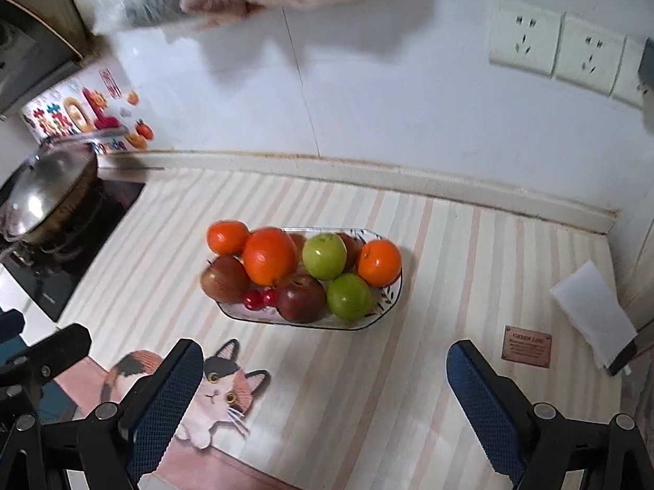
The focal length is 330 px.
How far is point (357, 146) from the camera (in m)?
0.519
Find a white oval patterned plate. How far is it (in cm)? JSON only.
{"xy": [385, 298], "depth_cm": 41.9}
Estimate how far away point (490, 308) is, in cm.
40.1
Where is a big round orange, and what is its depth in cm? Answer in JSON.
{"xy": [272, 258], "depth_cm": 42.3}
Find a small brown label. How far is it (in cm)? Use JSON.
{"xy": [523, 345], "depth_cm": 36.0}
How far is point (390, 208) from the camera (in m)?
0.532
